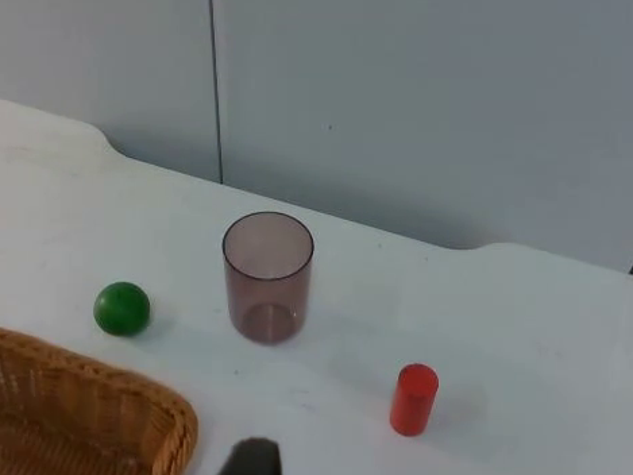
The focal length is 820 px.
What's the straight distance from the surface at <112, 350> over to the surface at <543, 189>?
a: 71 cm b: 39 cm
b: 39 cm
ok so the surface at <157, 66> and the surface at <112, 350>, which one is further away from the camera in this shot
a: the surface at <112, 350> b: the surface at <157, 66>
b: the surface at <157, 66>
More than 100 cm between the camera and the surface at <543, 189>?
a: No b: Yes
a: No
